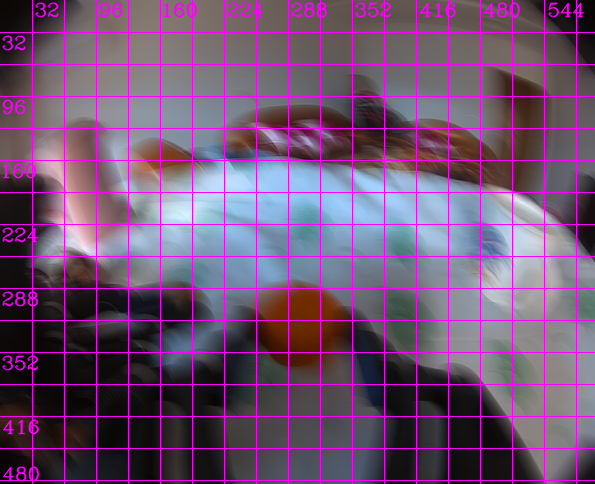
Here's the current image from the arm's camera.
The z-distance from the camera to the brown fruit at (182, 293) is 152mm.
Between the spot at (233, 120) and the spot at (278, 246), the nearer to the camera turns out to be the spot at (278, 246).
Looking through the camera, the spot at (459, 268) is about 216mm away.
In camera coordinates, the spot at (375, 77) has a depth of 3134mm.
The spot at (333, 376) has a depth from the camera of 137mm.
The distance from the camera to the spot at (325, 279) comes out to 214mm.
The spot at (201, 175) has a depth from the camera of 354mm.
